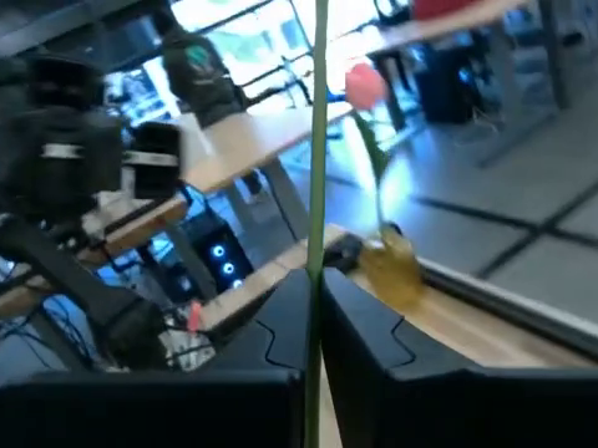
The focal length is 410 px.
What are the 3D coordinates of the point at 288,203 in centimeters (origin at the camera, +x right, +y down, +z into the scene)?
(-5.2, -9.6, 189.3)

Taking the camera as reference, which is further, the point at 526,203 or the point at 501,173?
the point at 501,173

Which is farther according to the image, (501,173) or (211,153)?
(501,173)

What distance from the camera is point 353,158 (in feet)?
12.29

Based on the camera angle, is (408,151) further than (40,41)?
No

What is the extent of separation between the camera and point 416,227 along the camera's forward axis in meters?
2.34

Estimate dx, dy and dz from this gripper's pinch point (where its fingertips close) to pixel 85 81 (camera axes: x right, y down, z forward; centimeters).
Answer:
(-17.8, -13.2, 20.6)

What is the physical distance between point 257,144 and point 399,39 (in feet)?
5.57

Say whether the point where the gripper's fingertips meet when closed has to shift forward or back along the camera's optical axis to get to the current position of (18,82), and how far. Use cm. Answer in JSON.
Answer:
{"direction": "forward", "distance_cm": 22.6}

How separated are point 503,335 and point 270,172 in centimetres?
147.5

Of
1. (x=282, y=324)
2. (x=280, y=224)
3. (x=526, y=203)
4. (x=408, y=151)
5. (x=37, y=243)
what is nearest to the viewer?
(x=282, y=324)

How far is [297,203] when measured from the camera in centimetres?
191.1

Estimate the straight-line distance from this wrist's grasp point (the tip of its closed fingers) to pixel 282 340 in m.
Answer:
0.04

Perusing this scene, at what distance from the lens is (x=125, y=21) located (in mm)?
4000

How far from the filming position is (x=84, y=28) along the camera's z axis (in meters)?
3.89

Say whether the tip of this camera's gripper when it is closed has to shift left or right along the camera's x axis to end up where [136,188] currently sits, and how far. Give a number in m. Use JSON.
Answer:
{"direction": "left", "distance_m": 0.137}

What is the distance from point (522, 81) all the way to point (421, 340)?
3.56 m

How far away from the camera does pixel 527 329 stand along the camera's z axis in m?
0.42

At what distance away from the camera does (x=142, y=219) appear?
1.51 metres

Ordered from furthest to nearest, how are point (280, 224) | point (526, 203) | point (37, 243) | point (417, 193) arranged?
point (280, 224)
point (417, 193)
point (526, 203)
point (37, 243)

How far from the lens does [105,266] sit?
141.9 cm

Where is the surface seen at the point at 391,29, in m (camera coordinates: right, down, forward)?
(0.803, -1.692, 3.515)

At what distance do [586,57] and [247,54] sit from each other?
2.92 m

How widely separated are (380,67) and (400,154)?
78.3 cm

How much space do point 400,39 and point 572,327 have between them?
285.2 centimetres

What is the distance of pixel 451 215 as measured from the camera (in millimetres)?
2272

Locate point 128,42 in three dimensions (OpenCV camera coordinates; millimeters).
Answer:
(-1753, -1868, 4061)
